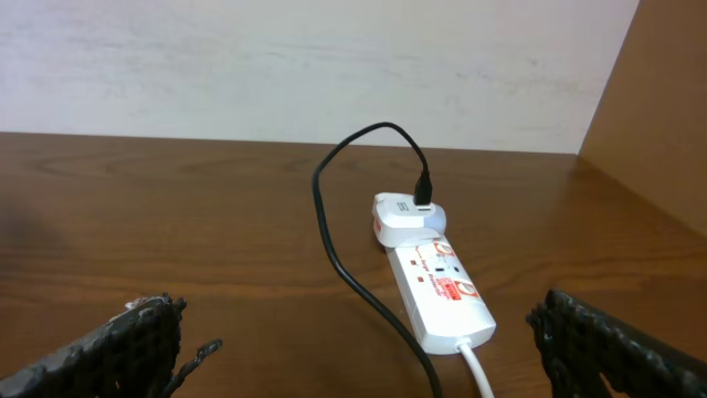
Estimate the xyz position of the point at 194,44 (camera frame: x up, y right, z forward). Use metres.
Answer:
(0.222, -0.226, 0.518)

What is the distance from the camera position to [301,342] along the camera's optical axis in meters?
0.281

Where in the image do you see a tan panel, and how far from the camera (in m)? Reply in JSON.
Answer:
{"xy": [663, 132], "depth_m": 0.536}

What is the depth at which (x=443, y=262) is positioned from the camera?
0.340 m

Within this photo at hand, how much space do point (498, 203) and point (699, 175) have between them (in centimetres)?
27.4

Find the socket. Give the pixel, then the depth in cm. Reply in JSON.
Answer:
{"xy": [444, 290], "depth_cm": 30.9}

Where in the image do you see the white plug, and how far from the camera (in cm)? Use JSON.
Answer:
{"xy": [403, 217], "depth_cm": 34.8}

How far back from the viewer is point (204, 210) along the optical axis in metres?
0.423

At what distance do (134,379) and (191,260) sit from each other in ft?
0.953

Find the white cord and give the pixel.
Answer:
(476, 370)

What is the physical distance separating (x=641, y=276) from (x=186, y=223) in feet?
1.671

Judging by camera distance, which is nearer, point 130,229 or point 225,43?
point 130,229

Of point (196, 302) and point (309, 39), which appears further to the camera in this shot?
point (309, 39)

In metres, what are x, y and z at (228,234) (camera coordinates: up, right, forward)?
(-0.041, -0.132, 0.387)

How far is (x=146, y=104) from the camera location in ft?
1.805

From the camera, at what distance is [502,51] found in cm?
58.6

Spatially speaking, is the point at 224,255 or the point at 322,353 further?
the point at 224,255

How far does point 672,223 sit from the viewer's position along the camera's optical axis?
0.502 metres

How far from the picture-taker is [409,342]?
28.4cm

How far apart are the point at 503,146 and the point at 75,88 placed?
2.349 feet

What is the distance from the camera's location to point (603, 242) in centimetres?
44.5
